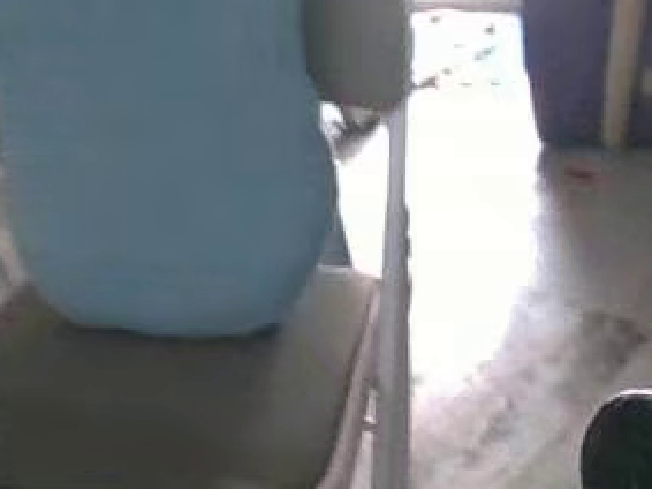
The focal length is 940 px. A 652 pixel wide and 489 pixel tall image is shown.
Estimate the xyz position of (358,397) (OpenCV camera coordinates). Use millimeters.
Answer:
(25, 119, 721)

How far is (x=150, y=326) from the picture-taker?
2.559ft

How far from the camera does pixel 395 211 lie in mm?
776

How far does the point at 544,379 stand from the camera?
4.375 feet

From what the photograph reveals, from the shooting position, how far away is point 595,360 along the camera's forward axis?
136.6 centimetres

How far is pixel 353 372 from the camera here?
737mm

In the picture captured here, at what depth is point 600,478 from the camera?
10.3cm

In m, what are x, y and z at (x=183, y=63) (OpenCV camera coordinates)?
(-0.108, -0.134, 0.720)

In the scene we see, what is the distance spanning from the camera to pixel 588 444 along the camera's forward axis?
10.7 centimetres

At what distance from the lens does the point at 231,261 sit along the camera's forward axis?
0.749 meters

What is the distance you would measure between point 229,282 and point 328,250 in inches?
4.76

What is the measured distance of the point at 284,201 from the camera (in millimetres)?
738

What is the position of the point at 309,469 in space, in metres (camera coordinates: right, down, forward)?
(-0.011, 0.153, 0.627)
